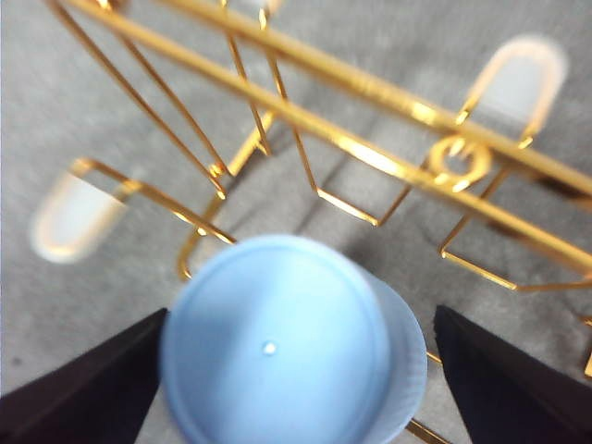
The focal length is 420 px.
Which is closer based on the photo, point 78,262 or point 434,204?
point 434,204

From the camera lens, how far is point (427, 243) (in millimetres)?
240

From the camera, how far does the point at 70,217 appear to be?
4.47 inches

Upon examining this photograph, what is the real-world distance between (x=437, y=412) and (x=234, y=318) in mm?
168

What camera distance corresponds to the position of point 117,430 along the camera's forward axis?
94 millimetres

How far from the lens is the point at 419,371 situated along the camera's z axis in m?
0.116

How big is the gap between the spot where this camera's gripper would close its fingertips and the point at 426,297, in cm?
13.1

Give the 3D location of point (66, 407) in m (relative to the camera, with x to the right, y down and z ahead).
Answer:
(-0.043, 0.034, 0.077)

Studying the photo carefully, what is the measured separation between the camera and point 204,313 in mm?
101

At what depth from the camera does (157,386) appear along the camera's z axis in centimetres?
11.3

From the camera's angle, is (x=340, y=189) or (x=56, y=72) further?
(x=56, y=72)

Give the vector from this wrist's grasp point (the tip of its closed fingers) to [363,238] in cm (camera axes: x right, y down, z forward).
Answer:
(3.4, -1.9, 12.3)

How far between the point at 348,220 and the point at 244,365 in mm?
163

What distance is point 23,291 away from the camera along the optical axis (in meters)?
0.266

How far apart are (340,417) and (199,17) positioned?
0.092 meters

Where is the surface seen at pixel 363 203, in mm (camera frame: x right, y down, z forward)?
(37, -11, 251)

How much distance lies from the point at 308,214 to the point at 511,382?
0.178 metres

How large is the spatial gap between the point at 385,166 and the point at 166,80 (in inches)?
10.07

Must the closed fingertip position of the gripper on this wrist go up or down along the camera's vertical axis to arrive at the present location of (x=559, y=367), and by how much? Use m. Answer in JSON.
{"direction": "down", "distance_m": 0.047}

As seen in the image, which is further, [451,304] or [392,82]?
[392,82]

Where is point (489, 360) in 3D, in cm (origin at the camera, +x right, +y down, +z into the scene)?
(4.1, 3.0, 9.1)

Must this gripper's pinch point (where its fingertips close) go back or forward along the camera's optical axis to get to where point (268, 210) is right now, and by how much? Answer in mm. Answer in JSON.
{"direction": "forward", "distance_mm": 135}

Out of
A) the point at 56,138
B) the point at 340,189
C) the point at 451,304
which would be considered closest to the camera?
the point at 451,304

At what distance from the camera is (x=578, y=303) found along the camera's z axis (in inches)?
8.81

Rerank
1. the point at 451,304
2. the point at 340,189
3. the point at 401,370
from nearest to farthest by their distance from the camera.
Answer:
the point at 401,370
the point at 451,304
the point at 340,189

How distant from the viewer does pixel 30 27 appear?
316 mm

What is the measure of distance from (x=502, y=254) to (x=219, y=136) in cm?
18.7
